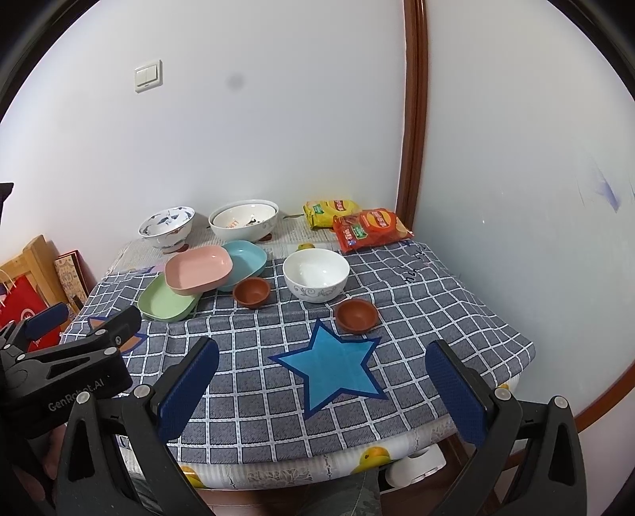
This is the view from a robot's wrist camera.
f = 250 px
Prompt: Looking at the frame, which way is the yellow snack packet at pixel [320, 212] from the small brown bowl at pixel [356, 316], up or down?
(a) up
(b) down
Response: (a) up

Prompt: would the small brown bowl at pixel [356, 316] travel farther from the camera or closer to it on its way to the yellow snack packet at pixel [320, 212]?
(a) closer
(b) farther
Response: (b) farther

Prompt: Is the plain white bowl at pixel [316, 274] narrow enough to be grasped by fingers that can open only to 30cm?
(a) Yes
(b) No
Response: (a) Yes

